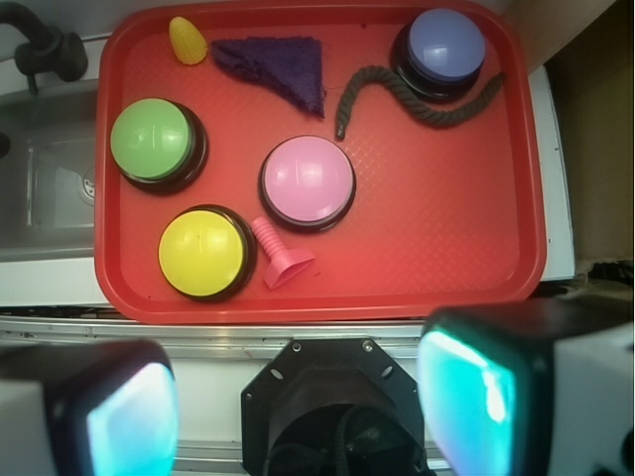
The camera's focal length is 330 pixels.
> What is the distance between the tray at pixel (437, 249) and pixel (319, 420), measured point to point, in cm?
It's about 18.4 centimeters.
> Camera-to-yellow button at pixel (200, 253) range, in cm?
Estimated at 26.4 centimeters.
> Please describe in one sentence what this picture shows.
The picture shows a red tray beside a sink, holding four round buttons in green, yellow, pink and blue, together with a purple cloth, a dark rope, a pink plastic bolt and a small yellow object, with parts of a gripper visible at the bottom.
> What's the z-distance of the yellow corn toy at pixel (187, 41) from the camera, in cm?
Approximately 28.9 centimeters.
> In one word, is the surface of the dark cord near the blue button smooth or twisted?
Twisted
